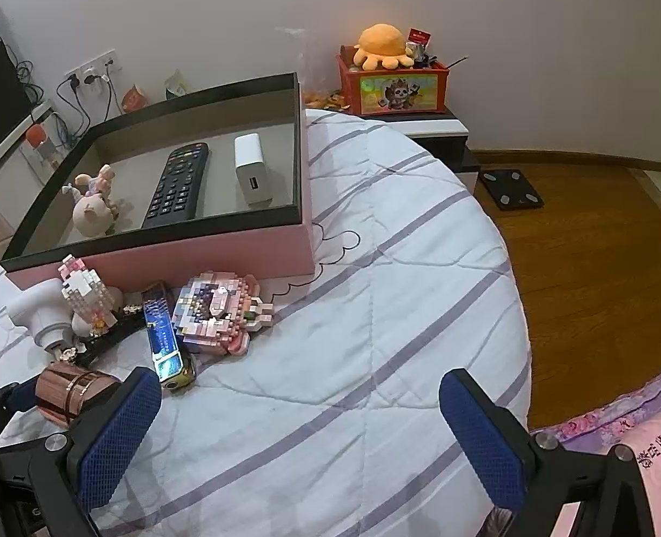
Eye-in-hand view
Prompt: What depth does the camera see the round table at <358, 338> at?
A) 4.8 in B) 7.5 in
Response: B) 7.5 in

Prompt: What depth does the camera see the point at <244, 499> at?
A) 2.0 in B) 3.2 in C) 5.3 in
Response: C) 5.3 in

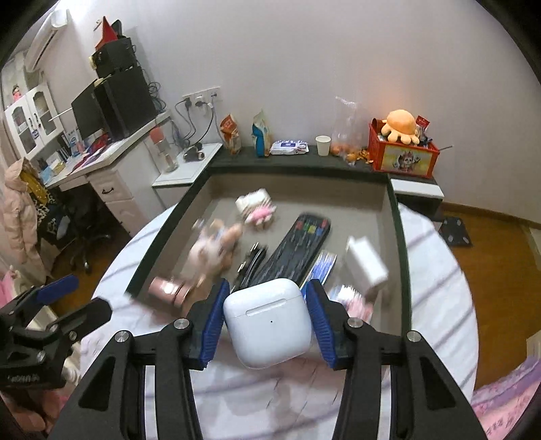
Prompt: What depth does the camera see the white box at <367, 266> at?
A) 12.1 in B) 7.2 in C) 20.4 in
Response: B) 7.2 in

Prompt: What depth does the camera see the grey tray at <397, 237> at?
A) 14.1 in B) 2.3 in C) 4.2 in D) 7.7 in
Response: D) 7.7 in

